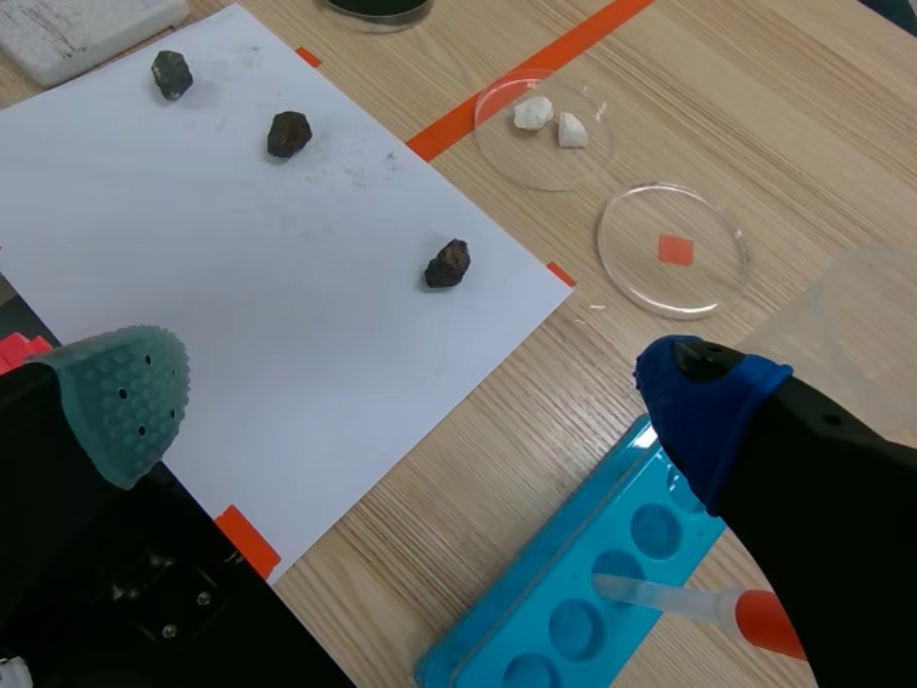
Q: For a 1 centimetre opening, is the small dark brown rock at <291, 132> narrow enough?
A) Yes
B) No
A: B
Q: Depth estimate for the small dark brown rock at <291, 132>, please.
A) 122.5 centimetres
B) 241.2 centimetres
C) 62.2 centimetres
D) 31.6 centimetres
A: D
Q: depth from camera for the white paper sheet
A) 16.4 centimetres
B) 9.0 centimetres
C) 55.2 centimetres
D) 30.1 centimetres
A: D
